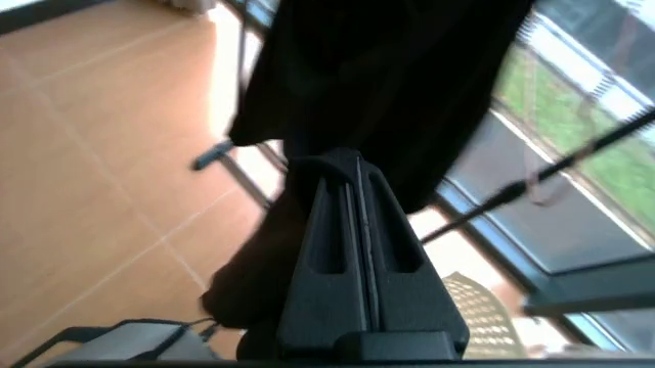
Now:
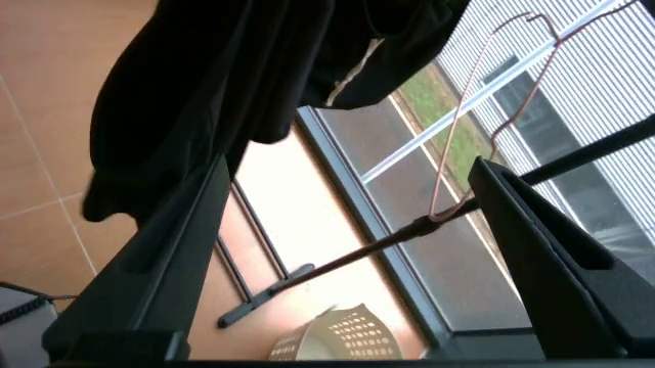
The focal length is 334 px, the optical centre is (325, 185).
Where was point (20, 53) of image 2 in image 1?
[98, 121]
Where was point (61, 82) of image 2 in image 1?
[135, 136]
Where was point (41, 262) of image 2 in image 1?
[169, 293]
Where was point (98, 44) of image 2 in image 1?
[152, 92]
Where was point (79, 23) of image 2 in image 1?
[131, 78]
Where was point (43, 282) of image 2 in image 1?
[176, 309]
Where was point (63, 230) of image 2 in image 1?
[177, 263]
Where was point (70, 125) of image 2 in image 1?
[153, 171]
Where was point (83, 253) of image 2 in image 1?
[197, 278]
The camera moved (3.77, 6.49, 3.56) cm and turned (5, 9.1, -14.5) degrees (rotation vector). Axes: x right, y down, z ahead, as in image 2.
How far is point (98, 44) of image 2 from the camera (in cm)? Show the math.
In image 1: (152, 92)
Lens distortion: small
Without the rotation = (152, 92) rotated by (-5, -9.1, 14.5) degrees = (113, 66)
Disparity in y = 66 - 44 = 22 px
Pixels from centre = 66 - 185 = -119 px
Depth = (focal length * move down - pixels from centre * move ahead) / disparity = (334 * 6.49 - (-119) * 3.56) / 22 = (2167.66 - (-423.64)) / 22 = 2591.3 / 22 = 117.8 cm
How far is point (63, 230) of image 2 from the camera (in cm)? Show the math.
In image 1: (177, 263)
Lens distortion: small
Without the rotation = (177, 263) rotated by (-5, -9.1, 14.5) degrees = (83, 251)
Disparity in y = 251 - 230 = 21 px
Pixels from centre = 251 - 185 = 66 px
Depth = (focal length * move down - pixels from centre * move ahead) / disparity = (334 * 6.49 - 66 * 3.56) / 21 = (2167.66 - 234.96) / 21 = 1932.7 / 21 = 92.0 cm
